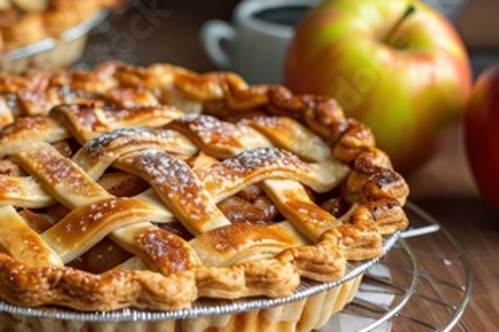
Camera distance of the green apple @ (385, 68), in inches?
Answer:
Estimated at 36.5 in.
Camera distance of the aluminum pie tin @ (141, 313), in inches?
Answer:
Estimated at 28.5 in.
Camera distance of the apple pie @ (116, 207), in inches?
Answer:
Estimated at 30.2 in.
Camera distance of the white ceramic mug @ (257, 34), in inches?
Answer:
Estimated at 40.3 in.
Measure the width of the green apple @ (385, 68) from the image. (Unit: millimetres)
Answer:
Looks like 90 mm.
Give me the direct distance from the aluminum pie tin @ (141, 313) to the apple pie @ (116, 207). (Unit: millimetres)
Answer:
I'd say 58 mm.
